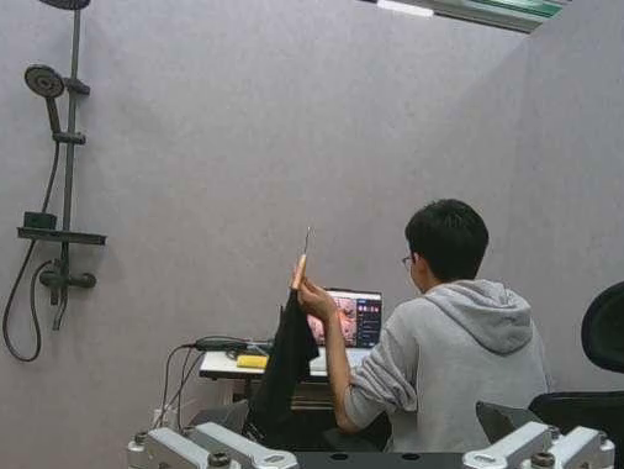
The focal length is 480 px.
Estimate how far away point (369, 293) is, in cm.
193.6
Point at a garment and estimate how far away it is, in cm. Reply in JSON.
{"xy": [459, 346], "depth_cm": 99.3}
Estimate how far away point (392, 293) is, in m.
2.112
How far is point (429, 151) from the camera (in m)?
2.078
